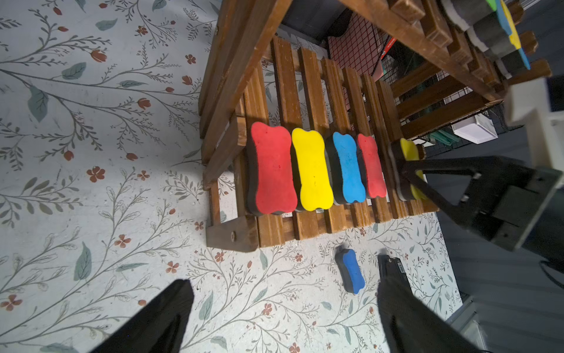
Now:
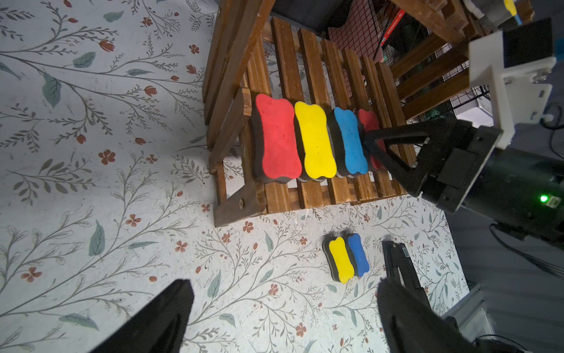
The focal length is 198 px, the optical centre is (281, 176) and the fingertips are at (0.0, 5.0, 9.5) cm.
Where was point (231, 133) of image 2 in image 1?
[225, 158]
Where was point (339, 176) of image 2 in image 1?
[336, 204]
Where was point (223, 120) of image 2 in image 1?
[218, 139]
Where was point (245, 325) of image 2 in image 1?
[237, 347]
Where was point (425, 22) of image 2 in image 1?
[429, 57]
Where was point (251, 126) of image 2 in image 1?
[246, 155]
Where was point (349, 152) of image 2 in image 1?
[347, 179]
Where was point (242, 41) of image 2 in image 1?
[239, 70]
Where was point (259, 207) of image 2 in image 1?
[250, 247]
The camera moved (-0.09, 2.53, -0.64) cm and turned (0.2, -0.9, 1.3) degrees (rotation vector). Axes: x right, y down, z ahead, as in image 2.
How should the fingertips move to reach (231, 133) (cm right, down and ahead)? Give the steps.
Match in image 1: (225, 158)
Lens distortion: small, but non-square pixels can throw off triangulation
Estimated depth: about 19.3 cm
Right of the camera: about -4.9 cm
Down from the camera: about -3.9 cm
Offset = (right, down, depth) - fingertips = (-4.9, -3.9, 19.3) - (0.0, 5.0, 9.5) = (-4.9, -8.9, 9.8) cm
Would closing now pinch that exact spot? no
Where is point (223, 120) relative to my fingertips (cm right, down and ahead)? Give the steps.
Match in image 1: (218, 139)
Lens distortion: small
Without the rotation = (218, 139) rotated by (-0.2, 0.9, -1.3) degrees = (221, 141)
Parallax in y = 141 - 120 = 21 px
Pixels from centre = 141 - 176 = -35 px
Depth = (focal length * move down - pixels from centre * move ahead) / parallax = (198 * 2.53 - (-35) * (-0.64)) / 21 = (500.94 - 22.4) / 21 = 478.54 / 21 = 22.8 cm
Right of the camera: about -6.7 cm
Down from the camera: about -6.1 cm
Offset = (right, down, depth) - fingertips = (-6.7, -6.1, 22.8) - (0.0, 5.0, 9.5) = (-6.7, -11.1, 13.3) cm
Would closing now pinch that exact spot? no
